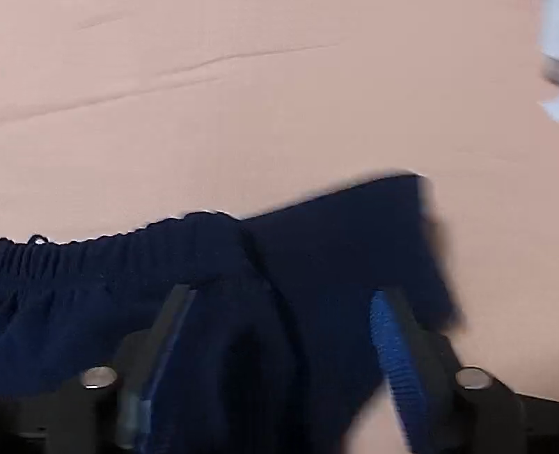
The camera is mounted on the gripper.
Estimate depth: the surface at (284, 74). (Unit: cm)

22.2

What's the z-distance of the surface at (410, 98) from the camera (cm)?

19.5

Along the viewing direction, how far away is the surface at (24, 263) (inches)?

8.1

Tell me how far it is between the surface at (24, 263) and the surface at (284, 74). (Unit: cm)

17.9

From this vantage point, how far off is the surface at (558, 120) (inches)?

6.6

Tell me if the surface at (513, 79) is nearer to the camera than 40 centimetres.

Yes.

